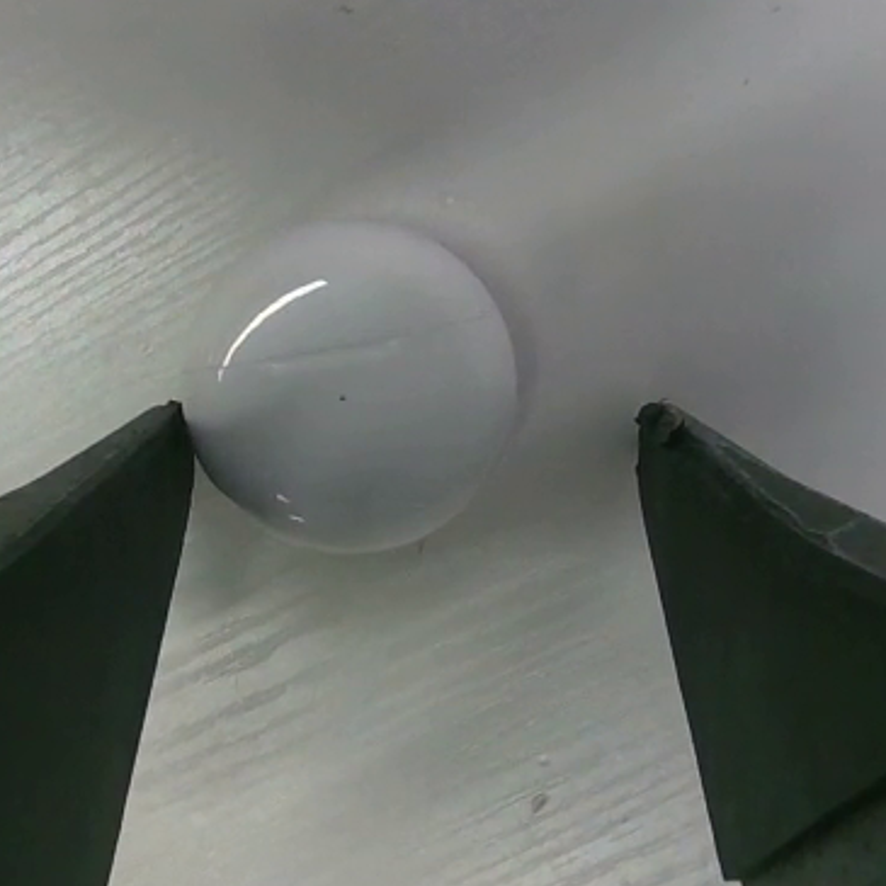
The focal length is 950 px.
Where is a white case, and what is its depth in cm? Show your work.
Pixel: (367, 389)
Edges: (217, 296), (490, 473)
Apparent span = √((490 − 217)² + (473 − 296)²) = 325 px
Actual span ≈ 5.0 cm
Distance from the camera = focal length × actual span ÷ apparent span = 950 × 5.0 ÷ 325 = 14.6 cm
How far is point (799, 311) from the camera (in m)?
0.149
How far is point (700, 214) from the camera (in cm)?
14.8
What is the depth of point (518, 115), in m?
0.147
